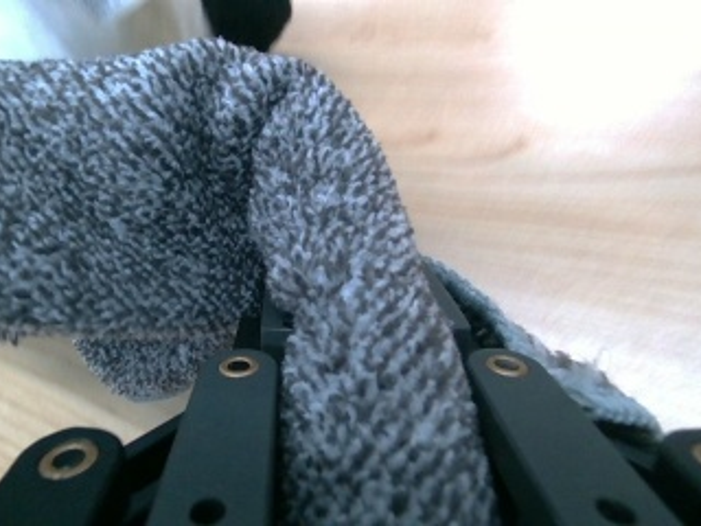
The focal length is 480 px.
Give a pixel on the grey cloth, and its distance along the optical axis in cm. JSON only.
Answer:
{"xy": [171, 220], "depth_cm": 9.7}

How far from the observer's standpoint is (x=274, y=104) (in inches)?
3.84

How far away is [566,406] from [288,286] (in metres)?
0.046

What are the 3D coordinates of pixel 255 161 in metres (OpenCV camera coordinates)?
(-0.020, -0.021, 0.098)

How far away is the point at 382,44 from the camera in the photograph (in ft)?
0.754

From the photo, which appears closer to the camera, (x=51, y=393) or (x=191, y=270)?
(x=191, y=270)

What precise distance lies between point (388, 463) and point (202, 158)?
0.069 m

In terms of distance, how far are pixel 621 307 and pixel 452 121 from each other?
0.095 metres

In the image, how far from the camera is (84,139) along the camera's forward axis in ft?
0.289

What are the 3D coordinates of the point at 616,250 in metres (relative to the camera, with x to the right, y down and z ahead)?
(0.086, -0.004, 0.163)

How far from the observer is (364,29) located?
0.238 metres

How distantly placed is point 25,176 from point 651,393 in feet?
0.544

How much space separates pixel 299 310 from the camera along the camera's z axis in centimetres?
7.9

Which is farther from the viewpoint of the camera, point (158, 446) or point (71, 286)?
point (71, 286)

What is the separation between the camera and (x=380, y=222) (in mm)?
85

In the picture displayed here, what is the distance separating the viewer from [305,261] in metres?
0.082

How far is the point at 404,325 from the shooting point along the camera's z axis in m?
0.074

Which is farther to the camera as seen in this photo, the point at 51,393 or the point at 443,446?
the point at 51,393
